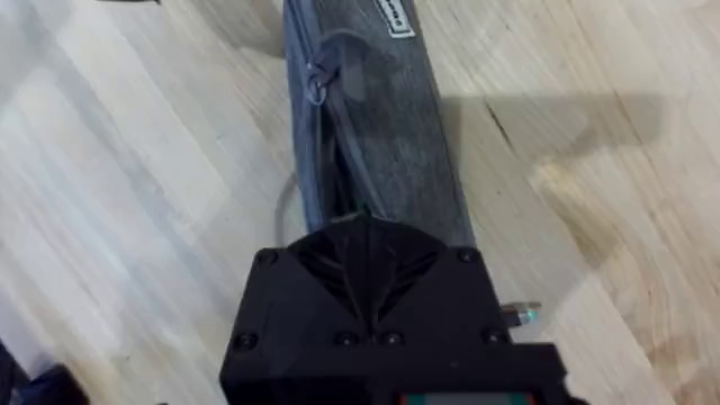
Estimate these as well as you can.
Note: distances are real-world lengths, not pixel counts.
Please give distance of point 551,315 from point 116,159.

Approx. 33.4 cm.

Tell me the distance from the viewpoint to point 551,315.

Approx. 27.9 cm.

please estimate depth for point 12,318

Approx. 35.9 cm.

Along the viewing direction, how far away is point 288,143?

Approx. 28.6 cm.

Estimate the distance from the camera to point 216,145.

Approx. 29.5 cm.

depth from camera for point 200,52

Approx. 28.4 cm.

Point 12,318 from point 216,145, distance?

Approx. 25.5 cm.

